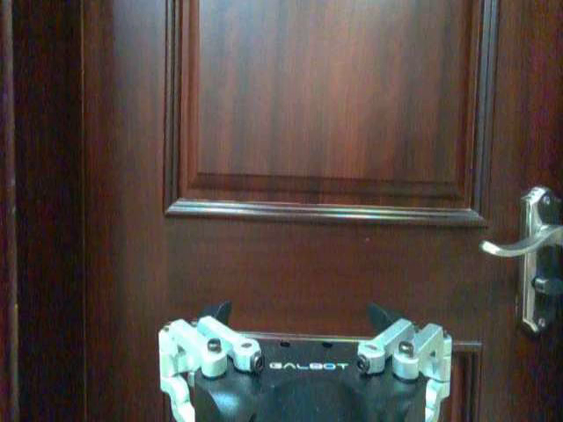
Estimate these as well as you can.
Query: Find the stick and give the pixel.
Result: This image doesn't seem to have a stick in it.
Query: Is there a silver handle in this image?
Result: yep
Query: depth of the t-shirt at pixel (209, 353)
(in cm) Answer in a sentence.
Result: This photo doesn't show any t-shirt.
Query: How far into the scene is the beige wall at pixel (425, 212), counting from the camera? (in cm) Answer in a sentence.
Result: I'd need a view that shows the beige wall, and this one doesn't.
